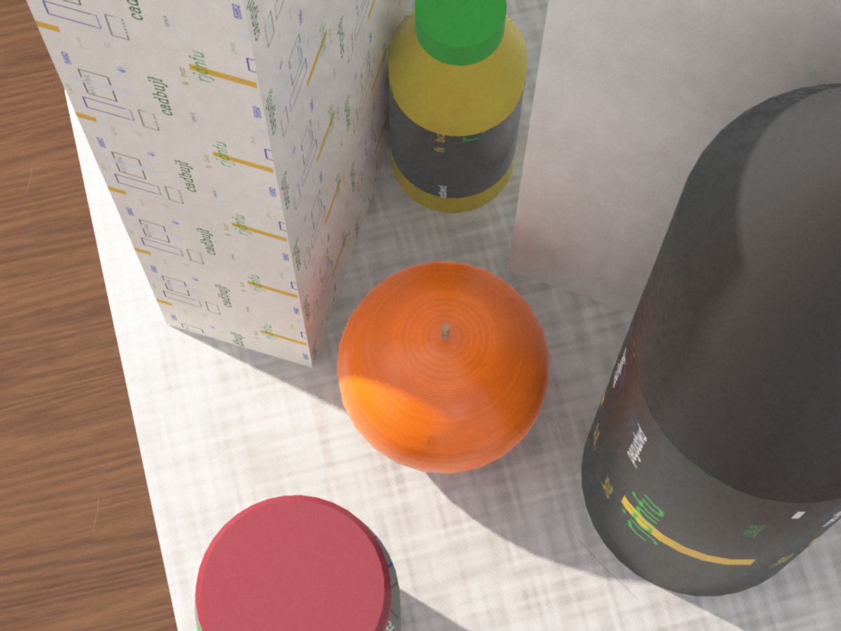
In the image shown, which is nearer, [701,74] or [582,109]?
[701,74]

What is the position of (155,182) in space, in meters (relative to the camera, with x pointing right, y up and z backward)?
(-0.078, 0.039, -0.496)

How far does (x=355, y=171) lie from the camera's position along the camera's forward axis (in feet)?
1.960

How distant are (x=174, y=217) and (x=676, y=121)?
0.511ft

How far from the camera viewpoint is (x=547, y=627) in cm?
60.2

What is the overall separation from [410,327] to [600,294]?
10.0cm

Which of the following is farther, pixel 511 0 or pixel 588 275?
pixel 511 0

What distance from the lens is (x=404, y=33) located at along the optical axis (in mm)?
574

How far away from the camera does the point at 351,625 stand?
0.497 m

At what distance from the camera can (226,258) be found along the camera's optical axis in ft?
1.778

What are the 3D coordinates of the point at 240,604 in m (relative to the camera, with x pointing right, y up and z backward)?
(-0.053, -0.085, -0.499)

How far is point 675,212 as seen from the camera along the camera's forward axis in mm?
406

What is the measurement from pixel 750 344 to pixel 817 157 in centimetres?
4.8

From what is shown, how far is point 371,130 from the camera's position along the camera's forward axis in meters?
0.607

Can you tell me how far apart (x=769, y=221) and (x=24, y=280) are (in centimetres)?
119.3

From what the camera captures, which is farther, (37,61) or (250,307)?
(37,61)

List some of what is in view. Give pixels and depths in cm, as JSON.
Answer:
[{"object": "bottle", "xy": [455, 102], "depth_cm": 57.0}]

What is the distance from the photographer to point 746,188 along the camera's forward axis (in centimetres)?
37.9
